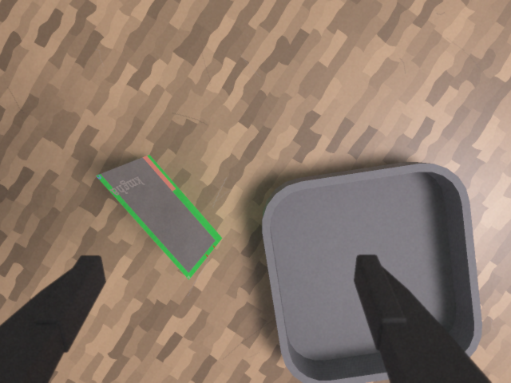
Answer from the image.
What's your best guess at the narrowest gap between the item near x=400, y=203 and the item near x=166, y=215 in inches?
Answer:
1.3 inches
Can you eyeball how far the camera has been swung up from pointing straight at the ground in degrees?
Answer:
6°
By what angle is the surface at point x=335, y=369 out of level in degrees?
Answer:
90°
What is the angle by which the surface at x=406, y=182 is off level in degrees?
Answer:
0°
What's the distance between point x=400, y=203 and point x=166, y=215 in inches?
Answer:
7.0 inches
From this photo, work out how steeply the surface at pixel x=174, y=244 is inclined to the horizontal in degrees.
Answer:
75°
